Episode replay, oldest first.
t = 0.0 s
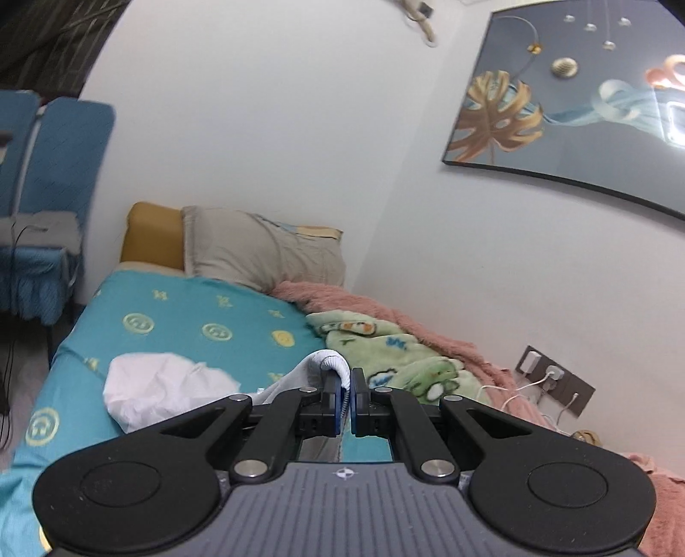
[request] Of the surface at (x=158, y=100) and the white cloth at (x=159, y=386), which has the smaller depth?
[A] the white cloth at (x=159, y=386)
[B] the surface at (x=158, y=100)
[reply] [A] the white cloth at (x=159, y=386)
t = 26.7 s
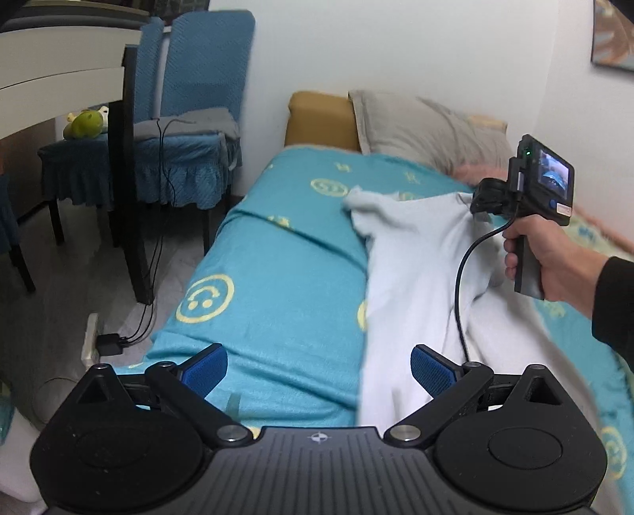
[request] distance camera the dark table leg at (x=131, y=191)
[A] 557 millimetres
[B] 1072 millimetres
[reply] [A] 557 millimetres
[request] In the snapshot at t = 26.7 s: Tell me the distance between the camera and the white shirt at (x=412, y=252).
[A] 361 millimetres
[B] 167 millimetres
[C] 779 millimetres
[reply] [A] 361 millimetres
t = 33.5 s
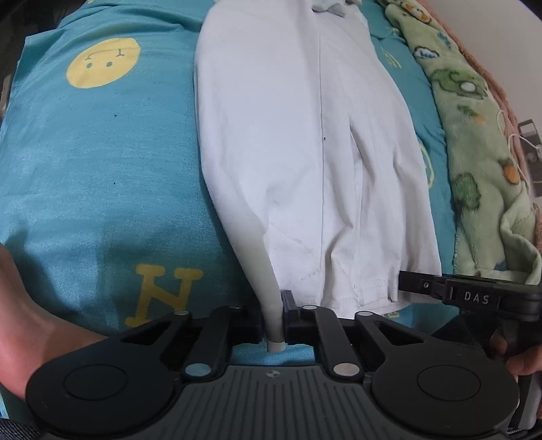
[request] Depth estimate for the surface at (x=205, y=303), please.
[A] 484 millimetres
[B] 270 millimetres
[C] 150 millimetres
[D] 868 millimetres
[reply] [C] 150 millimetres
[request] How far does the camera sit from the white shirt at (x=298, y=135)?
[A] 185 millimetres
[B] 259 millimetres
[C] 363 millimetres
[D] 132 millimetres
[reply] [A] 185 millimetres
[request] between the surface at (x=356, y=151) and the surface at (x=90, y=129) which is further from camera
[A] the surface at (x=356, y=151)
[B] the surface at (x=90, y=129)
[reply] [A] the surface at (x=356, y=151)
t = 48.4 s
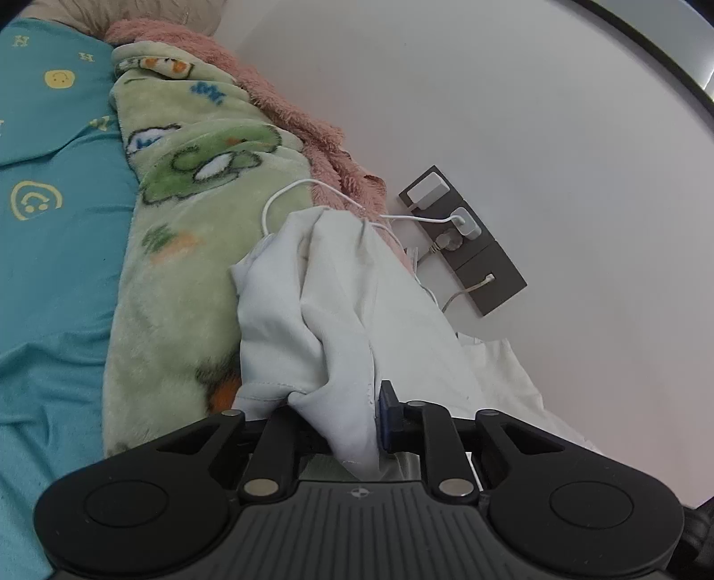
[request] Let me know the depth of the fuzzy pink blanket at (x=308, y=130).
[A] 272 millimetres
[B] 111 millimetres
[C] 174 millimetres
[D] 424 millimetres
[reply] [D] 424 millimetres
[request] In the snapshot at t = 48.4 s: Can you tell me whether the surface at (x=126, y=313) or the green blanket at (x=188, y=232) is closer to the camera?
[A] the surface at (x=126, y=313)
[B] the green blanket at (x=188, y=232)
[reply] [A] the surface at (x=126, y=313)
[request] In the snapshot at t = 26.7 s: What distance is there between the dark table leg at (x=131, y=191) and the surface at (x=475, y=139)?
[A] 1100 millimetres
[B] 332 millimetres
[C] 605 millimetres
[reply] [A] 1100 millimetres
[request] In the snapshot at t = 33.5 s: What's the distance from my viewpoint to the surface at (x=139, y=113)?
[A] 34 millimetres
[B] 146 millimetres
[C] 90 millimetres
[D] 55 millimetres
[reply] [B] 146 millimetres
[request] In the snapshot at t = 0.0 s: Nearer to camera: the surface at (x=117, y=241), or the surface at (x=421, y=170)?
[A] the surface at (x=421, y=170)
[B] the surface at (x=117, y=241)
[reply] [B] the surface at (x=117, y=241)
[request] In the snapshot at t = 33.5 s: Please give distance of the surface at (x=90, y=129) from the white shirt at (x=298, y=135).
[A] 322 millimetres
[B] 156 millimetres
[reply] [B] 156 millimetres
